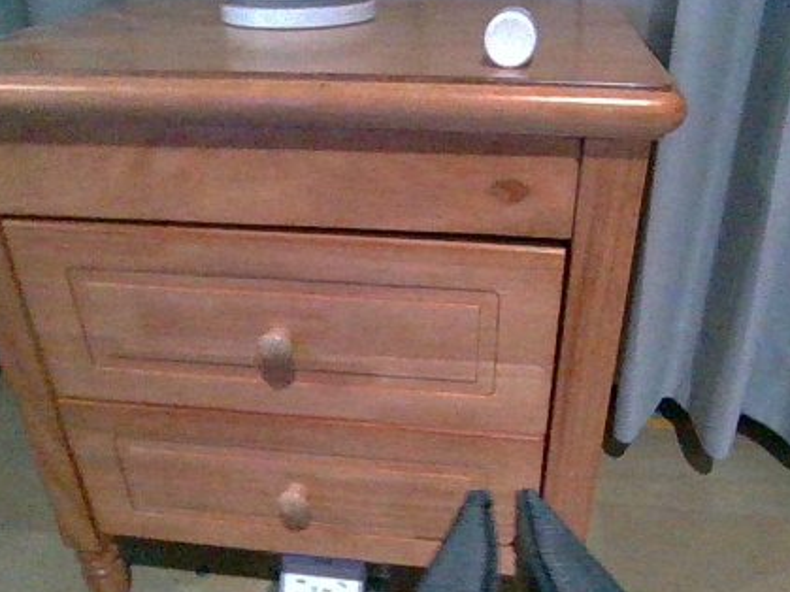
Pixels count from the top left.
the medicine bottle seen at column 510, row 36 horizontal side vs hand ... right
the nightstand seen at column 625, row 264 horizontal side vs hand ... right
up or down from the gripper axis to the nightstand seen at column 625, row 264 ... down
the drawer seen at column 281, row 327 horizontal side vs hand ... left
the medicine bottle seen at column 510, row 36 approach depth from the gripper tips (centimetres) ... 39.8
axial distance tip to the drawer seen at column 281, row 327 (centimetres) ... 39.2
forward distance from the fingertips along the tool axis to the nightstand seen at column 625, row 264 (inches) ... 14.1
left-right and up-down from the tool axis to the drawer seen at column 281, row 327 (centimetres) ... 11.9 left, 18.4 down
